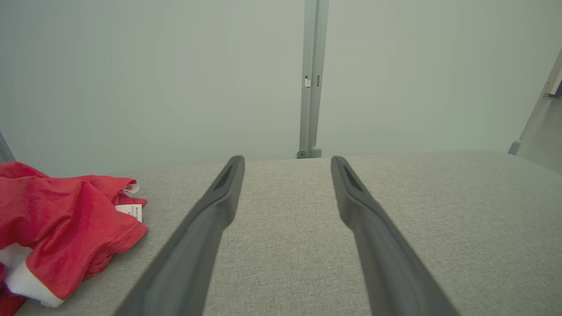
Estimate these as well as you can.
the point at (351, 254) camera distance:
9.9 inches.
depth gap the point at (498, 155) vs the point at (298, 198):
6.8 inches.
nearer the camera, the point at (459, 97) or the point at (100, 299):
The point at (100, 299).
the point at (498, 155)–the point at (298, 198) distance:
21.6 inches.
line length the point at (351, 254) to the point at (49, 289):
12.0 inches.
